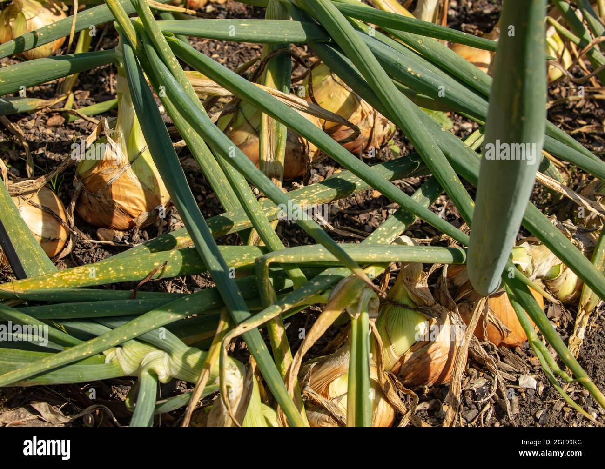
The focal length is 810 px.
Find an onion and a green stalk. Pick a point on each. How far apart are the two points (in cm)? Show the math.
Onion: pixel (120, 175), depth: about 65.3 cm
Green stalk: pixel (298, 197), depth: about 59.3 cm
Offset in the image plane: about 14.6 cm
Depth offset = 65.3 - 59.3 = 6.0 cm
Distance = sqrt(offset in the image plane^2 + depth offset^2) = sqrt(14.6^2 + 6.0^2) = 15.8 cm
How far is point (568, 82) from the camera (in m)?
0.887
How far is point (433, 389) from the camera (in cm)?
63.0
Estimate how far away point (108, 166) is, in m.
0.651
